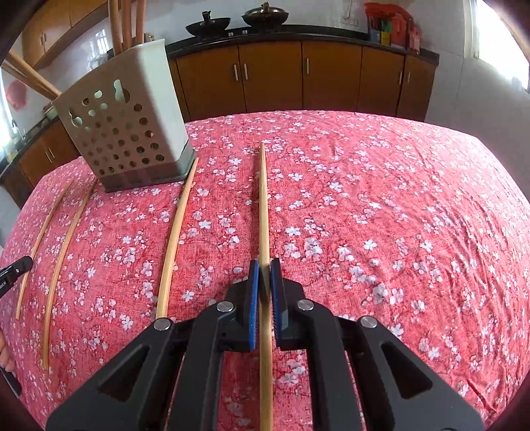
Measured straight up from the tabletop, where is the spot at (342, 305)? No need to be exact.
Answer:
around 0.00 m
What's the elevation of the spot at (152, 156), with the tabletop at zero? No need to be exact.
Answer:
around 0.03 m
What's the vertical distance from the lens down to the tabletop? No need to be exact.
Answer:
around 0.12 m
